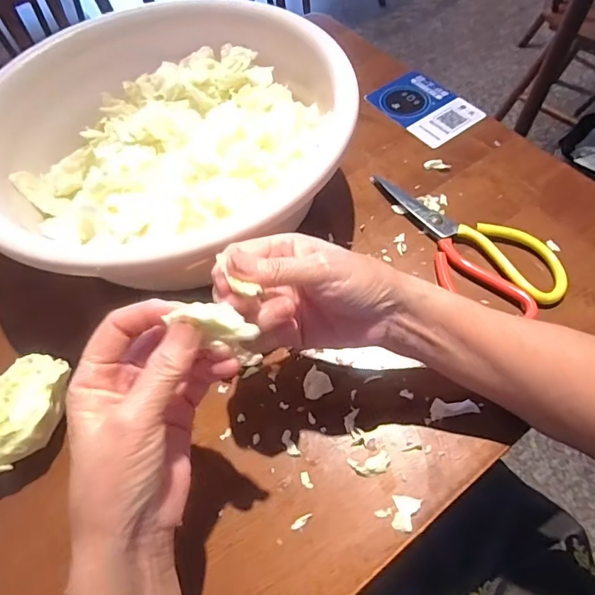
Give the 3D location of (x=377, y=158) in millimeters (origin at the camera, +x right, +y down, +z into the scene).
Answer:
(89, -155, 508)

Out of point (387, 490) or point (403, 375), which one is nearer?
point (387, 490)

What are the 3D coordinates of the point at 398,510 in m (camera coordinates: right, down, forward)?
(0.071, 0.147, 0.335)

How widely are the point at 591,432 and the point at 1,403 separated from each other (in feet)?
1.364

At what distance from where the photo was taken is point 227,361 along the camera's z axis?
10.33 inches

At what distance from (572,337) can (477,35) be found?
2.127m

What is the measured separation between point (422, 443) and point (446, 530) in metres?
0.265

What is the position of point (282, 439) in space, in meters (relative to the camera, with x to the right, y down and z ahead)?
(-0.011, 0.107, 0.368)

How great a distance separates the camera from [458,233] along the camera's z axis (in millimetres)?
440

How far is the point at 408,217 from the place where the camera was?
466mm

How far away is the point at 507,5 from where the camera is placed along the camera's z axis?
1.935 metres

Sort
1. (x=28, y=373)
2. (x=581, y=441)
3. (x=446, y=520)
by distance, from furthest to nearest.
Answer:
(x=446, y=520), (x=28, y=373), (x=581, y=441)

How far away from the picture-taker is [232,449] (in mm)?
369

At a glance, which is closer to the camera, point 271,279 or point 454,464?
point 271,279

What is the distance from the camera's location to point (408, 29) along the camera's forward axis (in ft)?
6.263

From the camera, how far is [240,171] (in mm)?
353

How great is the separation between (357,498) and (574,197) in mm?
356

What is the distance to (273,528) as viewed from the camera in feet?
1.116

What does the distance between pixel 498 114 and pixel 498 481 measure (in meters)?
1.488

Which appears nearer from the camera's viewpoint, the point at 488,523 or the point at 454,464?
the point at 454,464

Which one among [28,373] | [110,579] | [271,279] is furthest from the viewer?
[28,373]

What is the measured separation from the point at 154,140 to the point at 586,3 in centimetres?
111.1

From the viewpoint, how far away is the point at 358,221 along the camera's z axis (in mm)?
472
